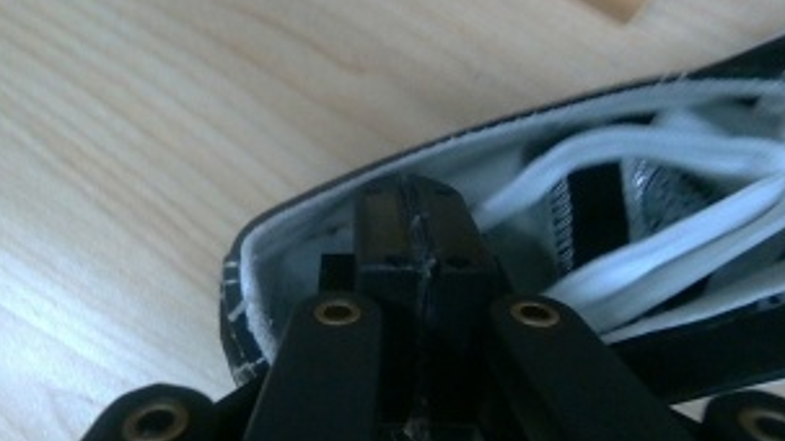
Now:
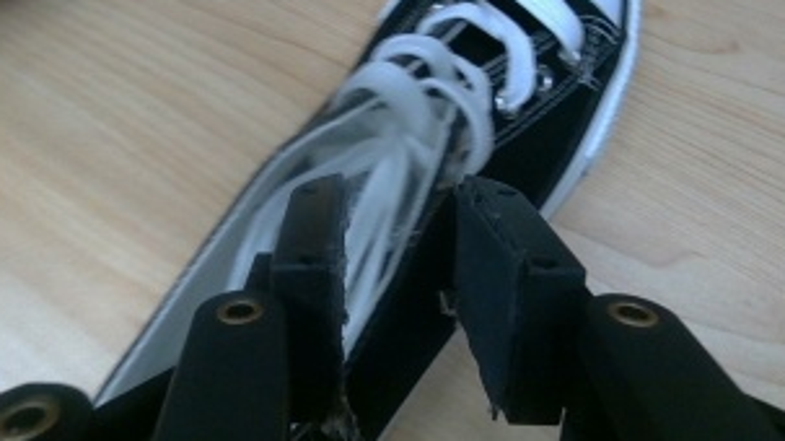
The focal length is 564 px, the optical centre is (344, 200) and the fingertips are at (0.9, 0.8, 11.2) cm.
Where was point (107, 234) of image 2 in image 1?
[15, 273]
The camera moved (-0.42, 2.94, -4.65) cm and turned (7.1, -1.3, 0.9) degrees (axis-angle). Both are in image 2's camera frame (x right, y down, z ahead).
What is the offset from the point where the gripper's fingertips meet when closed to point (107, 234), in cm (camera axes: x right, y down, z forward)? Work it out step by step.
Match in image 1: (15, 273)
Lens distortion: small
With the camera's turn undone = (15, 273) rotated by (-7.1, 1.3, -0.9) degrees = (26, 349)
Disparity in y = 349 - 234 = 115 px
Pixels from centre = 349 - 200 = 149 px
Depth = (focal length × move down - pixels from centre × move ahead) / disparity = (564 × 2.94 - 149 × (-4.65)) / 115 = (1658.16 - (-692.85)) / 115 = 2351.01 / 115 = 20.4 cm
Right of the camera = (x - centre x) × depth / focal length = (107 - 344) × 20.4 / 564 = -8.6 cm
Down from the camera = (y - centre y) × depth / focal length = (234 - 200) × 20.4 / 564 = 1.2 cm
From the fingertips = (right, down, depth) - fingertips = (-8.6, 1.2, 20.4) - (0.9, 0.8, 11.2) = (-9.5, 0.4, 9.2) cm
Between the fingers? no
